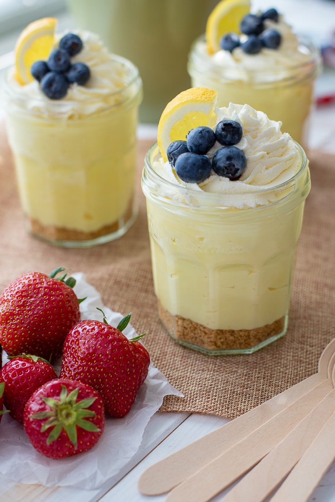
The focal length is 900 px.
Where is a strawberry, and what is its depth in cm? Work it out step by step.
Location: (106, 363)
Opposite edges: (77, 324), (134, 399)
Size in the image = √((134 - 77)² + (399 - 324)²) = 94 px
Actual size ≈ 4.1 cm
Distance = focal length × actual size / size in the image = 900 × 4.1 / 94 = 39.3 cm
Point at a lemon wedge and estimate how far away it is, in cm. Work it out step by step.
Location: (186, 115)
Opposite edges: (157, 142), (212, 90)
Size in the image = √((212 - 157)² + (142 - 90)²) = 76 px
Actual size ≈ 3.5 cm
Distance = focal length × actual size / size in the image = 900 × 3.5 / 76 = 41.4 cm
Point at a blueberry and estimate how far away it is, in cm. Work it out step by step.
Location: (193, 168)
Opposite edges: (175, 165), (210, 170)
Size in the image = √((210 - 175)² + (170 - 165)²) = 35 px
Actual size ≈ 1.5 cm
Distance = focal length × actual size / size in the image = 900 × 1.5 / 35 = 38.6 cm
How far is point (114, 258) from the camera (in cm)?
53.8
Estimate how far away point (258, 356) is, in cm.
44.7
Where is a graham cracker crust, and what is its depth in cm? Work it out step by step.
Location: (217, 334)
Opposite edges: (165, 325), (279, 333)
Size in the image = √((279 - 165)² + (333 - 325)²) = 114 px
Actual size ≈ 5.7 cm
Distance = focal length × actual size / size in the image = 900 × 5.7 / 114 = 45.0 cm
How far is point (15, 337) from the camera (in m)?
0.414
